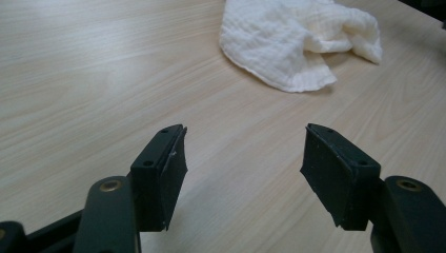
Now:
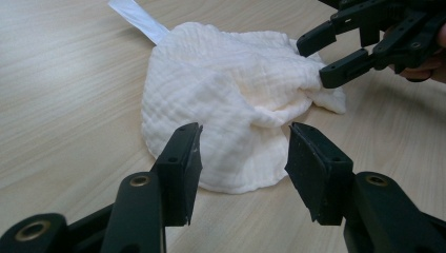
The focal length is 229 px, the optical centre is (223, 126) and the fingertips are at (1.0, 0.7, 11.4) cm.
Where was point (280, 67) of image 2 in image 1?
[330, 7]
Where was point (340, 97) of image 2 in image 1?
[377, 49]
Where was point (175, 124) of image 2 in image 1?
[247, 34]
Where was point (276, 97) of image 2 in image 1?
[324, 31]
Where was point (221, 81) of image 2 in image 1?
[285, 9]
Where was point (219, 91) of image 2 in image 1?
[283, 14]
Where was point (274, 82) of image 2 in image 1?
[323, 19]
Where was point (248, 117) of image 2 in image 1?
[304, 32]
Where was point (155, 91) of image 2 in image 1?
[234, 11]
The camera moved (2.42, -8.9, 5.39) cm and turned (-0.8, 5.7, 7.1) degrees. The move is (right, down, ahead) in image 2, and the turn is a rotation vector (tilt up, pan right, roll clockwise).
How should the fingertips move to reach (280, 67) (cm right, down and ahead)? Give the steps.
Match in image 1: (330, 7)
Lens distortion: small
Corrected for the turn = (330, 7) rotated by (0.8, -5.7, -7.1) degrees = (289, -3)
Shift in y = -3 - 67 = -70 px
Pixels from centre = -3 - 126 = -129 px
Depth = (focal length · move down - pixels from centre · move ahead) / shift = (229 · (-8.9) - (-129) · 5.39) / (-70) = (-2038.1 - (-695.31)) / (-70) = -1342.79 / (-70) = 19.2 cm
Right of the camera = (x - centre x) · depth / focal length = (280 - 223) · 19.2 / 229 = 4.8 cm
Down from the camera = (y - centre y) · depth / focal length = (67 - 126) · 19.2 / 229 = -4.9 cm
Offset = (right, down, depth) - fingertips = (4.8, -4.9, 19.2) - (1.0, 0.7, 11.4) = (3.8, -5.6, 7.8) cm
Would the fingertips close on that exact spot? no
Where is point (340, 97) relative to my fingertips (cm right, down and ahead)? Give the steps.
Match in image 1: (377, 49)
Lens distortion: small
Corrected for the turn = (377, 49) rotated by (0.8, -5.7, -7.1) degrees = (337, 34)
Shift in y = 34 - 97 = -63 px
Pixels from centre = 34 - 126 = -92 px
Depth = (focal length · move down - pixels from centre · move ahead) / shift = (229 · (-8.9) - (-92) · 5.39) / (-63) = (-2038.1 - (-495.88)) / (-63) = -1542.22 / (-63) = 24.5 cm
Right of the camera = (x - centre x) · depth / focal length = (340 - 223) · 24.5 / 229 = 12.5 cm
Down from the camera = (y - centre y) · depth / focal length = (97 - 126) · 24.5 / 229 = -3.1 cm
Offset = (right, down, depth) - fingertips = (12.5, -3.1, 24.5) - (1.0, 0.7, 11.4) = (11.5, -3.8, 13.1) cm
Would the fingertips close on that exact spot? no
